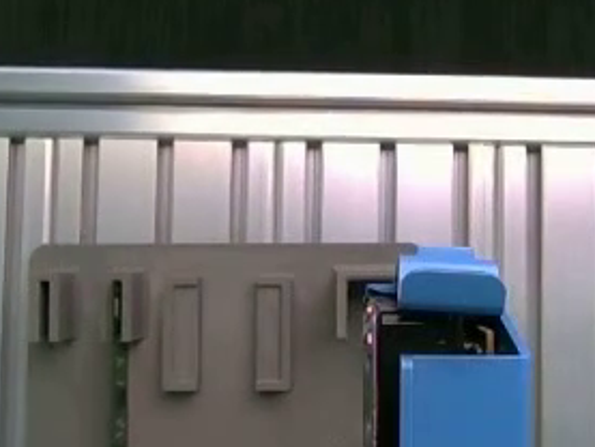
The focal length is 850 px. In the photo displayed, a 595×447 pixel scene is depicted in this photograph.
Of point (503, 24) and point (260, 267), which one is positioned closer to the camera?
point (260, 267)

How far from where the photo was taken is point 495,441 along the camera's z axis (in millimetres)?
120

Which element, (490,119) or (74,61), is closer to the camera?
(490,119)

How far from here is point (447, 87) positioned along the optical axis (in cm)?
45.1

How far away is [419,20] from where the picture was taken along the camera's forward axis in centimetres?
126.2

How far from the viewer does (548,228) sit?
1.467 feet

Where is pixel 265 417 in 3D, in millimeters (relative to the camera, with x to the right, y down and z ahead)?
(-16, 100, 439)

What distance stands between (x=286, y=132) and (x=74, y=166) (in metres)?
0.114

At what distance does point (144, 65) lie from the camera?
4.206 ft

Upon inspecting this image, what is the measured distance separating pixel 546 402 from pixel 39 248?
0.277 m

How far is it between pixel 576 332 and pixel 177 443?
217 mm

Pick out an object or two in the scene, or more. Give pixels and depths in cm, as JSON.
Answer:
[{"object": "grey fixture plate", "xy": [211, 430], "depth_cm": 44.0}, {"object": "disk", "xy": [456, 417], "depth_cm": 12.0}]

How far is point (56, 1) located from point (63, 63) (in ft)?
0.309

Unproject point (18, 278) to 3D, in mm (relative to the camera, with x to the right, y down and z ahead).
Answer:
(-145, 29, 460)

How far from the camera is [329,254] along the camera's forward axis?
444 mm

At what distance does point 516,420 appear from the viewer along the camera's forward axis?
0.120m

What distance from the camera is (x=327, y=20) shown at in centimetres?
127.0
